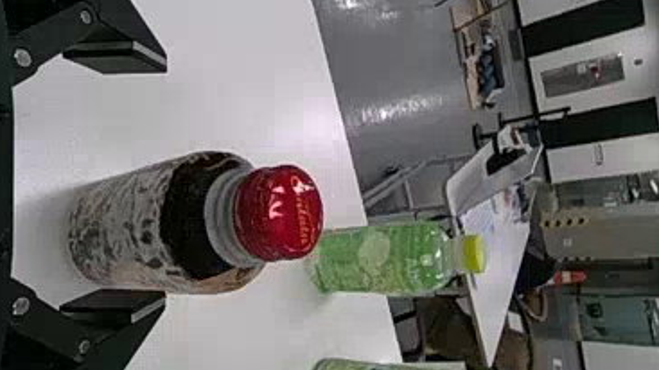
Edge to edge, the red-capped bottle spans 57 millimeters.
In camera coordinates, the red-capped bottle has a depth of 148 millimeters.
